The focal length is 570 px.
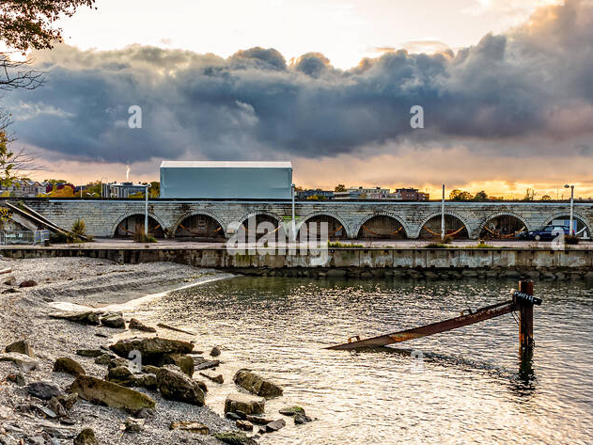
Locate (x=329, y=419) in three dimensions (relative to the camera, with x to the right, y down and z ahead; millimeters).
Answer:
(805, 4899, 13658)

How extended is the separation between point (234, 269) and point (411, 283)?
54.6ft

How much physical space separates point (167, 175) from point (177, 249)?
27368 millimetres

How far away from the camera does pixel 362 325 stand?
91.4 ft

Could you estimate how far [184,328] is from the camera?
24.7 m

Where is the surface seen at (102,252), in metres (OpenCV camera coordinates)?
(-17.51, 2.83, 50.50)

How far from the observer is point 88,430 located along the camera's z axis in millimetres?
8867

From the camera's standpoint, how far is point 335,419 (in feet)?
44.9

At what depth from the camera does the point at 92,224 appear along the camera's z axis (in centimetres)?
6922

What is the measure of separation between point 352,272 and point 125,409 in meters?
43.2

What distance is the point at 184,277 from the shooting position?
45793 mm

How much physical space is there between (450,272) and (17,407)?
161 ft

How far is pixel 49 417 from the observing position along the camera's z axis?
9523mm

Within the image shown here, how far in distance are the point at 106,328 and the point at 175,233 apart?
2034 inches

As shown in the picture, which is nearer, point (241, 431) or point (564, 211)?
point (241, 431)

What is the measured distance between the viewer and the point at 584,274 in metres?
54.5

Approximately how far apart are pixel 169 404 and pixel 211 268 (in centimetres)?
4080

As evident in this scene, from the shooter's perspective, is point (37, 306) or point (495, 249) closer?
point (37, 306)

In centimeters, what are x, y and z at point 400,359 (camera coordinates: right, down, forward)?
(385, 514, 2074)

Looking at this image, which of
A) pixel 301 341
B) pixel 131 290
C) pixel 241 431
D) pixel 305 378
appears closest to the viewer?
pixel 241 431

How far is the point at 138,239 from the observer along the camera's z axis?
6661 cm

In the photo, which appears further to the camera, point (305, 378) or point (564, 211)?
point (564, 211)

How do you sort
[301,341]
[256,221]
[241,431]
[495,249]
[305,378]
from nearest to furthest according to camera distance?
[241,431] → [305,378] → [301,341] → [495,249] → [256,221]
